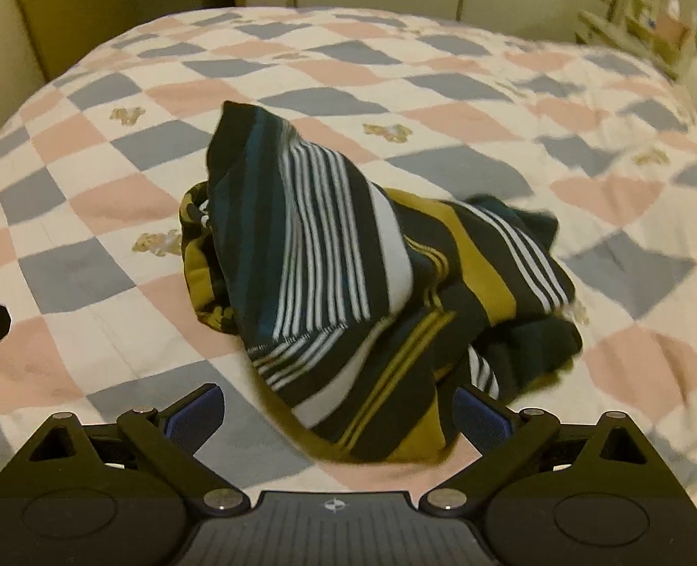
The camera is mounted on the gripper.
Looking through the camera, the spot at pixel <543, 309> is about 12 in away.
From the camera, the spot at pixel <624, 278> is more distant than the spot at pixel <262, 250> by 5 in.
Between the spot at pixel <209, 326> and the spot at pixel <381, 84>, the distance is 22 in.
